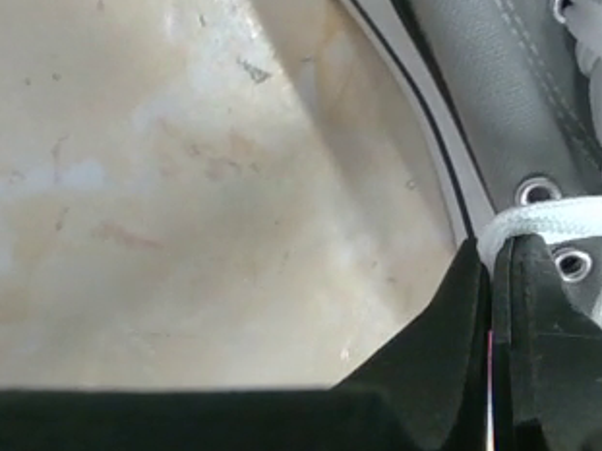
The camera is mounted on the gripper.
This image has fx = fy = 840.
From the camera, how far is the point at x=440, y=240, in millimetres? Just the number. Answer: 202
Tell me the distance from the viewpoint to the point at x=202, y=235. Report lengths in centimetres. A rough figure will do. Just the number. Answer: 17
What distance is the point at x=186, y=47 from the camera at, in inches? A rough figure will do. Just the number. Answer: 6
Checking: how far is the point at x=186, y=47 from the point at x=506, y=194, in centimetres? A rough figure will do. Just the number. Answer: 7
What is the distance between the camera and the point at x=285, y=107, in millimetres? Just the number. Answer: 175
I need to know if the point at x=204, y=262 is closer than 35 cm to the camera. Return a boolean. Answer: true
